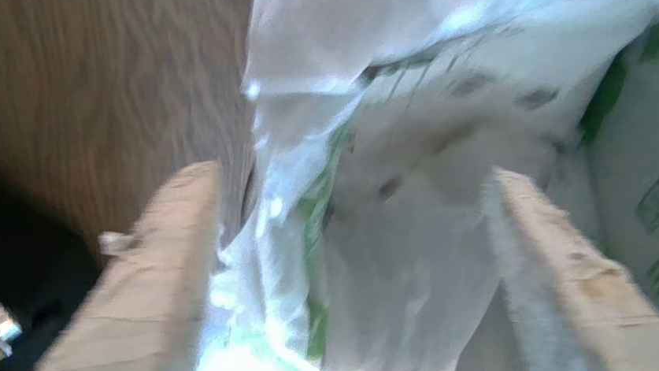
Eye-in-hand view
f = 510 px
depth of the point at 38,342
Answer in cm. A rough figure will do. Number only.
39
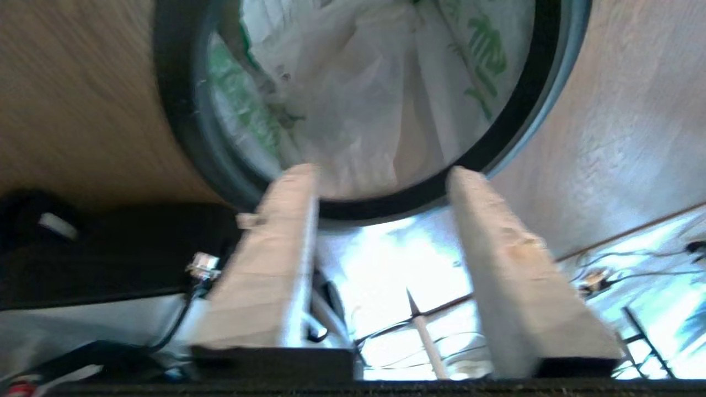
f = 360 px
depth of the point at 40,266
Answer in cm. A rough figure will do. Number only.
39
